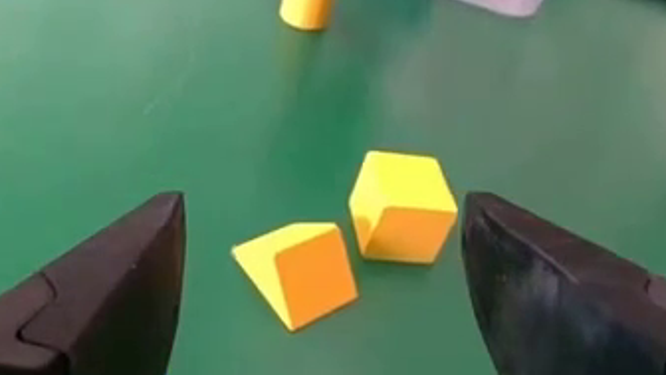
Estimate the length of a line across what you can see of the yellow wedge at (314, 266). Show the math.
Real span ≈ 3.4 cm
Endpoints: (258, 291), (347, 253)
Span in pixels = √((347 - 258)² + (291 - 253)²) = 97 px
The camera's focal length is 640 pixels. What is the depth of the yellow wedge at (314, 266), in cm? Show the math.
Distance = focal length · real span / span in pixels = 640 · 3.4 / 97 = 22.4 cm
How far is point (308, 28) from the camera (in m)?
0.39
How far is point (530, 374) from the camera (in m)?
0.08
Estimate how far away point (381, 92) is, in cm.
35.1
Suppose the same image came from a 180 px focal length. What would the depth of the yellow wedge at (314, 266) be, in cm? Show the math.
Distance = focal length · real span / span in pixels = 180 · 3.4 / 97 = 6.3 cm
